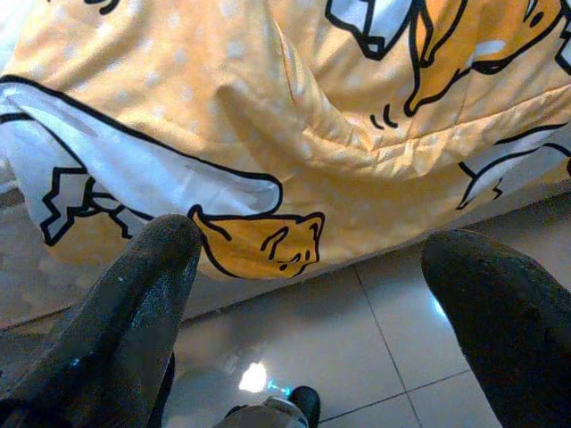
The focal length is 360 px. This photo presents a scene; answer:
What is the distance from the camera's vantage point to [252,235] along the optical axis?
35.5cm

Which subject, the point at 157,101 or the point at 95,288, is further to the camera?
the point at 157,101

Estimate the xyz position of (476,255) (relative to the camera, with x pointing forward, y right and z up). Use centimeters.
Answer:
(7.8, 4.2, -0.9)

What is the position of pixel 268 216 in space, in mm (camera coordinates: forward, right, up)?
(347, -15, -4)

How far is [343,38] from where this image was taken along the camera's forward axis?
0.934ft

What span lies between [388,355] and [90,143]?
62.0 centimetres

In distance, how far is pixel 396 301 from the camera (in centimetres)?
71.9

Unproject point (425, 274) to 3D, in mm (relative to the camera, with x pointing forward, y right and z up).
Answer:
(103, 40, -18)

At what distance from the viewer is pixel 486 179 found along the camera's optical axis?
0.44 metres

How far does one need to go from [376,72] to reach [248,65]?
0.385 ft

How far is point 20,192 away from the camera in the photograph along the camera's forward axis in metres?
0.30

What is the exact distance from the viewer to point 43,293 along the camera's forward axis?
1.493ft

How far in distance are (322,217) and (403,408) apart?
45.7 cm

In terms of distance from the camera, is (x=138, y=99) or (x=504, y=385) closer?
(x=504, y=385)

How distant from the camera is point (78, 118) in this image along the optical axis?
0.27m

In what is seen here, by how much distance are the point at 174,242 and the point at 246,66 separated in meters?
0.19

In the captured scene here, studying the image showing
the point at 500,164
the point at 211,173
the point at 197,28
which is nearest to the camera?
the point at 197,28

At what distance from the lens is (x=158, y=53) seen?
0.26 m

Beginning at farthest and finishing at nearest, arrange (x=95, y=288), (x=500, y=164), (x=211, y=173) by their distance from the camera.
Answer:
1. (x=500, y=164)
2. (x=211, y=173)
3. (x=95, y=288)

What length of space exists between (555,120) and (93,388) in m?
0.48

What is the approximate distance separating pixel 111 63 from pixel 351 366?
629 millimetres

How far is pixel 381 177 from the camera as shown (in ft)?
1.15

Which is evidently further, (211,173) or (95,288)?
(211,173)
